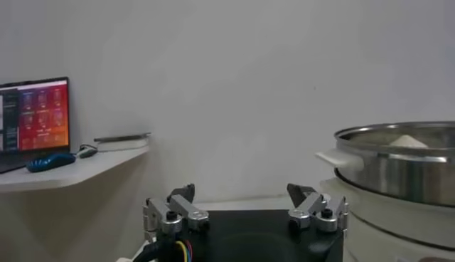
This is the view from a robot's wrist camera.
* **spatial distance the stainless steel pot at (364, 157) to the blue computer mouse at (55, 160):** 59.8 cm
